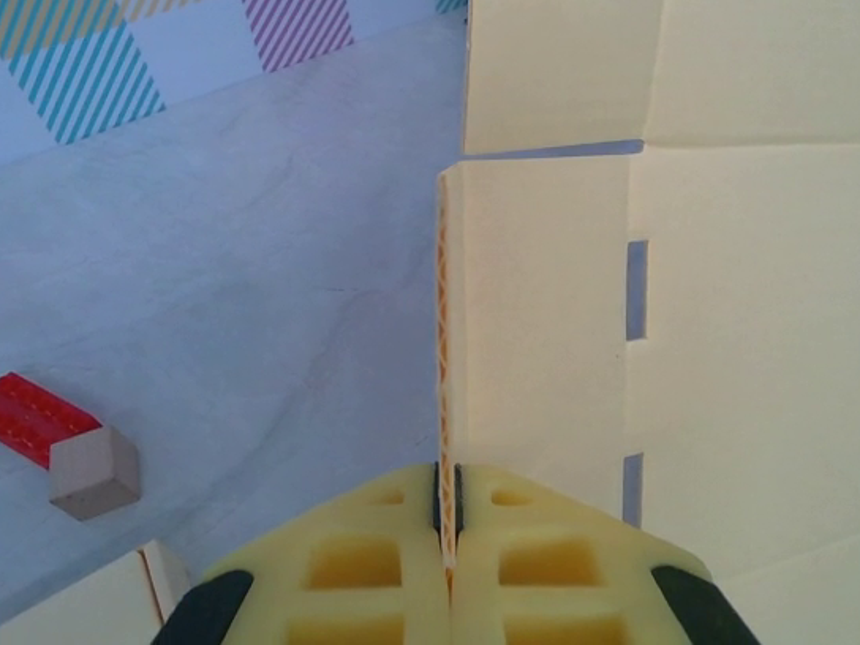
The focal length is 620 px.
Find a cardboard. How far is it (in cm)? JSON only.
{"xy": [781, 75], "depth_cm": 12.4}
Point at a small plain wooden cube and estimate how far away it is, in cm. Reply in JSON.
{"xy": [94, 463], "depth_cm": 29.3}
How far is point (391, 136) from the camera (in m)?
0.484
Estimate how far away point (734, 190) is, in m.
0.128
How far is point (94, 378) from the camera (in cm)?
35.7
